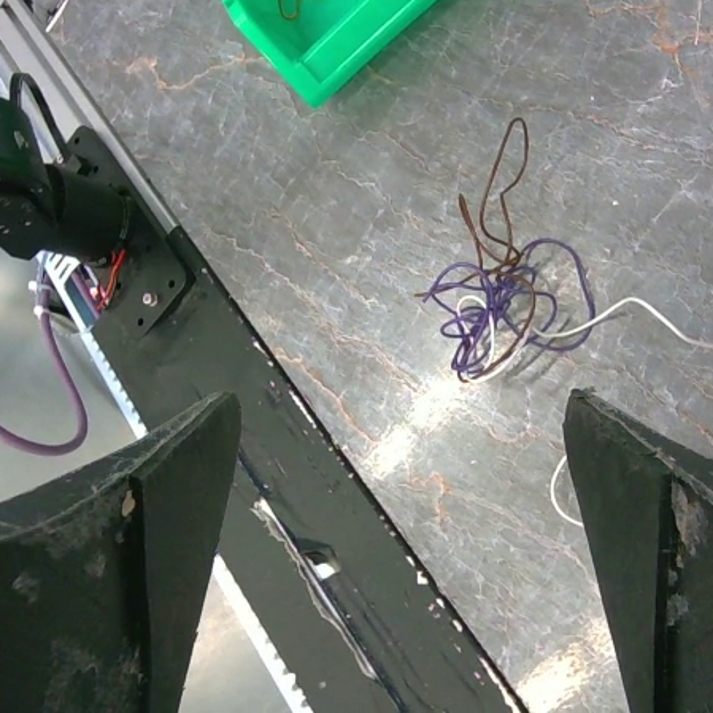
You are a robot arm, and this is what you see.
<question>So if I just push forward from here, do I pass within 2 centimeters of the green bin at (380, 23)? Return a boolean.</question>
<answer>false</answer>
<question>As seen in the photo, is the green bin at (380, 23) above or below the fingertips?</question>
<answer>above</answer>
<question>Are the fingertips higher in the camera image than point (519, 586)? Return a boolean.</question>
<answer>true</answer>
